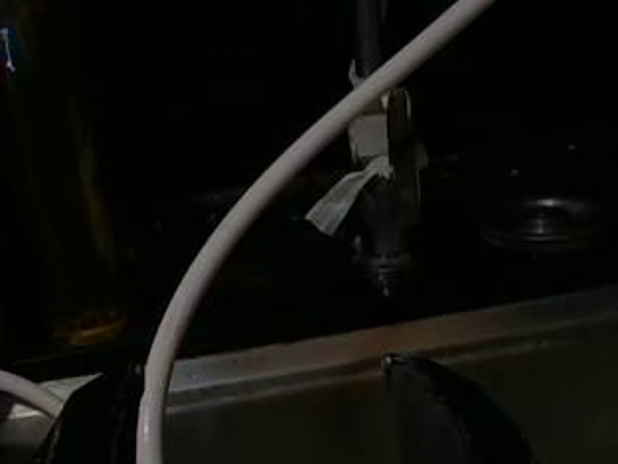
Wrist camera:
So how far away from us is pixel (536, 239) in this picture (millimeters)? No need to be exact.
It's 550 mm away.

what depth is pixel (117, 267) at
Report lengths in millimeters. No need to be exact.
508 mm, roughly.

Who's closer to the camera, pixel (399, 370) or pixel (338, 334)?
That would be pixel (399, 370).

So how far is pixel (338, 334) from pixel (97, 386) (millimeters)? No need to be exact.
They're about 414 mm apart.

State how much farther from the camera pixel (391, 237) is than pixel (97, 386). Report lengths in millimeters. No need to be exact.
Around 429 mm deeper.

